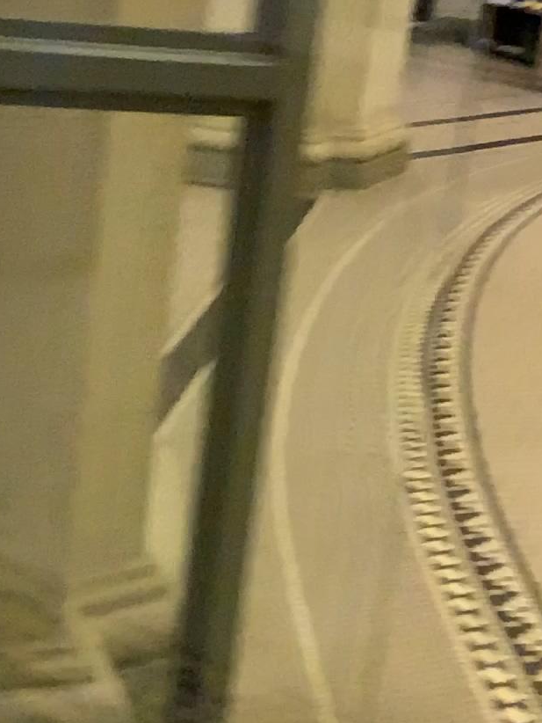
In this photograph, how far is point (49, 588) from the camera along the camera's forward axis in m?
1.99

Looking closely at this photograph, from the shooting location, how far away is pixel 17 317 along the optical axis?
1.84 metres

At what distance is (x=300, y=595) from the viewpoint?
2.78 meters

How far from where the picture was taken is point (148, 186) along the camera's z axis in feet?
6.74

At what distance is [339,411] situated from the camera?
3.71 m

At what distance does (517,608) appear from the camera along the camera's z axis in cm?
282

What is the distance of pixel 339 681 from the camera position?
8.18ft

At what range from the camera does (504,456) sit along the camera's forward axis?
3560 mm

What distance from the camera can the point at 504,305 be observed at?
475cm
